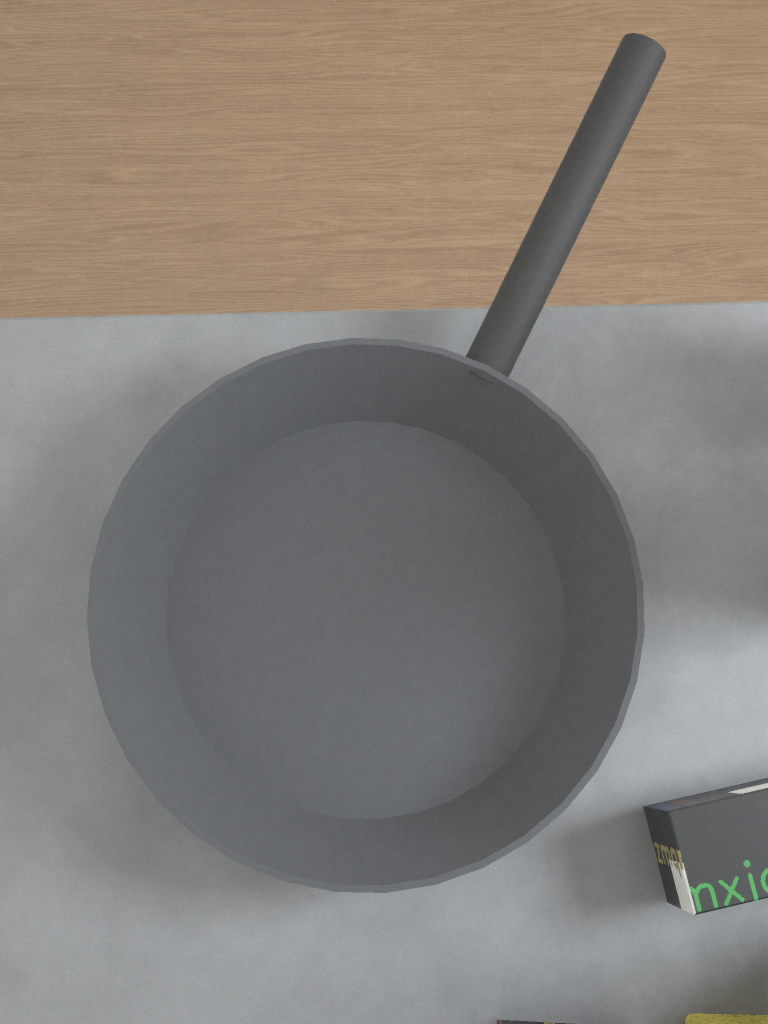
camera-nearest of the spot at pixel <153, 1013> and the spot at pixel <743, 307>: The spot at pixel <153, 1013>.
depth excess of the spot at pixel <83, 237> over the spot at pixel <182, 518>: 105.0 cm.
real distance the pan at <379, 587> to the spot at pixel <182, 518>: 9.7 cm.
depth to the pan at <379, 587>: 53.5 cm.
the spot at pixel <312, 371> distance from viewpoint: 52.4 cm.
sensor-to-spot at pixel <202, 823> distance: 47.5 cm.
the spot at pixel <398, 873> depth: 47.5 cm.
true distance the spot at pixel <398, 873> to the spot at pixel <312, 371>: 22.4 cm.
